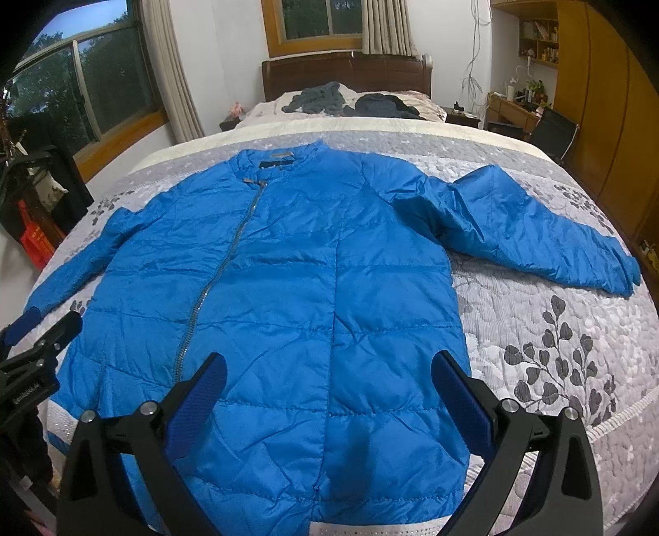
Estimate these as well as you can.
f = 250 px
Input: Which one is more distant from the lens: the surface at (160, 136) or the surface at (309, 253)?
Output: The surface at (160, 136).
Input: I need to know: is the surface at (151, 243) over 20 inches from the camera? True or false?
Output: False.
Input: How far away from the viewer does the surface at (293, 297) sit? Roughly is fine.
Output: 8 inches.
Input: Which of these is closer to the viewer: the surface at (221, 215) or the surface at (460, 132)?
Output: The surface at (221, 215).
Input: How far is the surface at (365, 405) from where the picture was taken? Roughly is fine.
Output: 6 inches.
